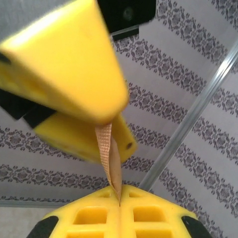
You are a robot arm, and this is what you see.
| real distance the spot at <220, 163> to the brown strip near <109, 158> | 0.729 metres. |
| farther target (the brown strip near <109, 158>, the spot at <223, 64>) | The spot at <223, 64>. |
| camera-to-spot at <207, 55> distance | 0.715 metres. |
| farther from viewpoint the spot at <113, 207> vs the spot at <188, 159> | The spot at <188, 159>. |
